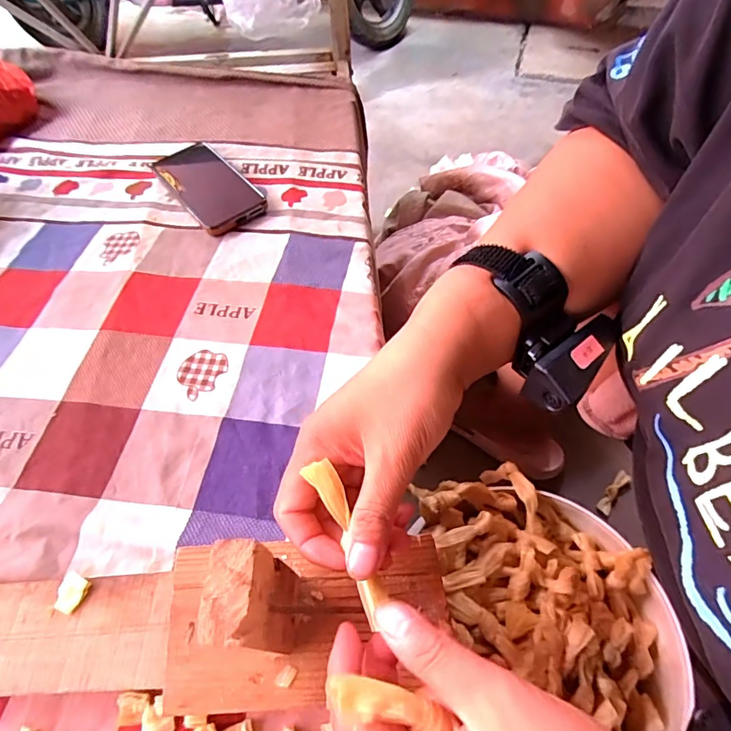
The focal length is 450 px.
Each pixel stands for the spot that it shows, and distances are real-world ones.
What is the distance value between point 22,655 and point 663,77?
1.578ft

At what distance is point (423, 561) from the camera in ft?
0.94

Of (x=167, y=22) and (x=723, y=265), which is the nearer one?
(x=723, y=265)

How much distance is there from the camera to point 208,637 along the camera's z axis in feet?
0.60

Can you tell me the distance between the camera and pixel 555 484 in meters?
0.69

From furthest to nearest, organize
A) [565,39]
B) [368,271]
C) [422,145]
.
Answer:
[565,39]
[422,145]
[368,271]

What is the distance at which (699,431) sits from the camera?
224 millimetres

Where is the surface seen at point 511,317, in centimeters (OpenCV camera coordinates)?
(8.3, -2.7, 25.7)

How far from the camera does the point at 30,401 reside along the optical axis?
39.3cm

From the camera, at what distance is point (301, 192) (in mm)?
545

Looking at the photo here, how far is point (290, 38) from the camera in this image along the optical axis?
2.285 feet

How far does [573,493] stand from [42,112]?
0.95 m

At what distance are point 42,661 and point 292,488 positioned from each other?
0.20m

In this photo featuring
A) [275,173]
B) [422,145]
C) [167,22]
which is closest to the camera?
[275,173]

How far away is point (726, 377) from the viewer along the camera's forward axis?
20.7 cm

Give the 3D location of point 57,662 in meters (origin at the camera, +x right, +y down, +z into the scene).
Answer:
(-0.184, 0.178, 0.273)

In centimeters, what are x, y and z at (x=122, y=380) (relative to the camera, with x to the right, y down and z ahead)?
(-21.5, 1.3, 40.2)

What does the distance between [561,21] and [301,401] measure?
1952mm

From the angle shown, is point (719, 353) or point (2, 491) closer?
point (719, 353)

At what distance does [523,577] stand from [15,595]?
1.225 feet

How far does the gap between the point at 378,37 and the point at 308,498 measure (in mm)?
1714

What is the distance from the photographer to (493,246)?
0.27 meters

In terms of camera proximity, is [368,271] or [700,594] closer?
[700,594]
